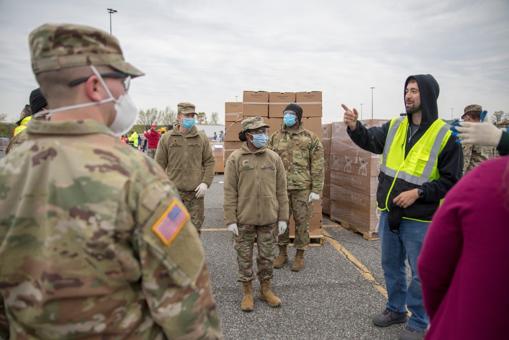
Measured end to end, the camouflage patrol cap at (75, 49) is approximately 10.3 in.
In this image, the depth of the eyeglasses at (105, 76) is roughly 35.8 in.
